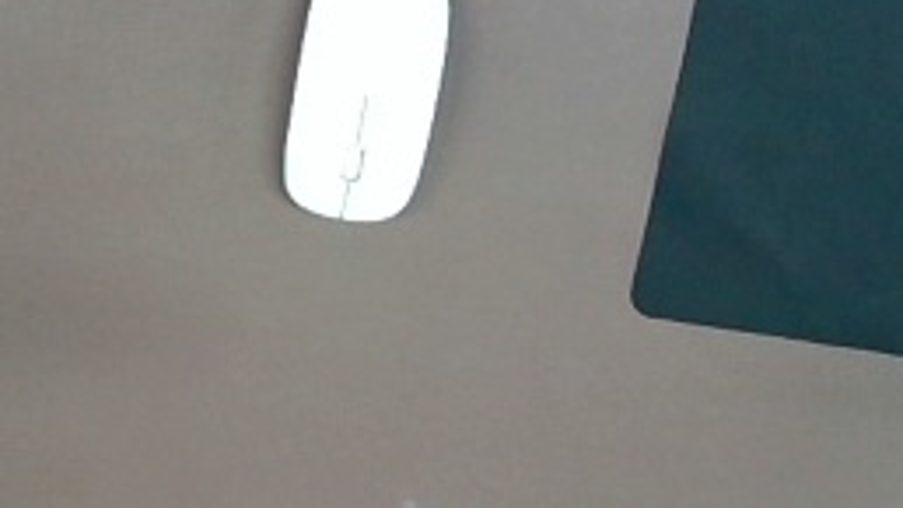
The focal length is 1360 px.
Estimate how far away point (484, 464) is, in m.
0.612
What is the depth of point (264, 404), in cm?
60.3
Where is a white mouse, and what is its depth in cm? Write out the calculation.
Position in the image: (372, 47)
Edges: (300, 74), (434, 99)
Apparent span = √((434 − 300)² + (99 − 74)²) = 136 px
Real span ≈ 5.6 cm
Distance from the camera = focal length × real span ÷ apparent span = 1360 × 5.6 ÷ 136 = 56.0 cm
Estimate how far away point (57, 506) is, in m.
0.610
